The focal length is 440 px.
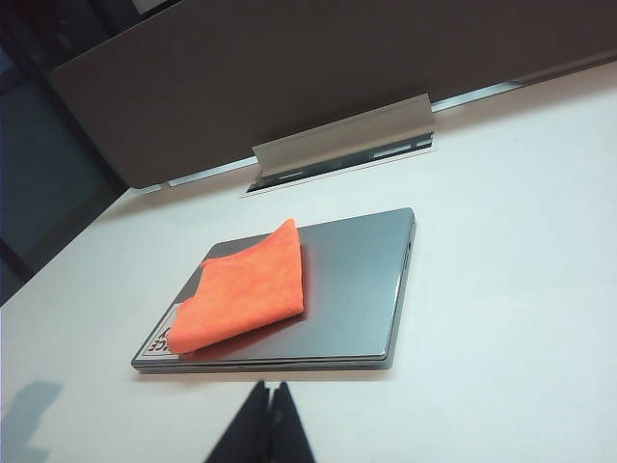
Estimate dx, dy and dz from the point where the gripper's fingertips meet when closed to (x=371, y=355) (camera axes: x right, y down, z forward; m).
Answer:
(0.060, 0.073, 0.290)

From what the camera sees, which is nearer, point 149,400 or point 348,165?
point 149,400

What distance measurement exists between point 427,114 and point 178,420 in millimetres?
618

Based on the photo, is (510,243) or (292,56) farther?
(292,56)

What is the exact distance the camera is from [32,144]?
3.29 m

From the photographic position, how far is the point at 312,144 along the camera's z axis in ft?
2.87

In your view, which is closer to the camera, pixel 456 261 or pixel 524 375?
pixel 524 375

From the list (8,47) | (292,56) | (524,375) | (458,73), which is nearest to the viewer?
(524,375)

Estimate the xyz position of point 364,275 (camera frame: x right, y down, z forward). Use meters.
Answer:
(0.056, 0.050, 0.479)

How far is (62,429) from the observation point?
512 mm

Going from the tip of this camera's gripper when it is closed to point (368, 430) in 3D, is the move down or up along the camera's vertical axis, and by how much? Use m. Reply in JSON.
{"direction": "down", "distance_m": 0.122}

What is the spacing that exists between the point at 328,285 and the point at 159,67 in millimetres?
650

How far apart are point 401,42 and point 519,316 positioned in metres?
0.53

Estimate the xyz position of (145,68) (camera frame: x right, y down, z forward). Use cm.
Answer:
(-34.6, -33.2, 90.3)

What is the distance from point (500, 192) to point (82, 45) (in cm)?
268.0

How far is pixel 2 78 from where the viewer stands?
3.15 meters

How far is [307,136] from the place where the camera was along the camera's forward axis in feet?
2.85

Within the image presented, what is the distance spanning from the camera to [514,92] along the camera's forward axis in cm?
74.2

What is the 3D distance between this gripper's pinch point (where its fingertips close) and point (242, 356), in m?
0.38

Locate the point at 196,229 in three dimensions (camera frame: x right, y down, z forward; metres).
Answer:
(-0.225, -0.002, 0.837)

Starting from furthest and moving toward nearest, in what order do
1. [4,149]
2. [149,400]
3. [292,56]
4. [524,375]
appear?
[4,149] > [292,56] > [149,400] > [524,375]

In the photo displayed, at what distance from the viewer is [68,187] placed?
3.48m

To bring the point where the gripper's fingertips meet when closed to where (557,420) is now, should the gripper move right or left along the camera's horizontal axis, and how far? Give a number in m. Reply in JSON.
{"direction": "right", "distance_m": 0.174}

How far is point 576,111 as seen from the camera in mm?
610

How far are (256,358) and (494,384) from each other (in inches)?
8.77

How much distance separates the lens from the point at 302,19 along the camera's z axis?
756 millimetres

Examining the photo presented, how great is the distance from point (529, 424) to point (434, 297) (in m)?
0.15
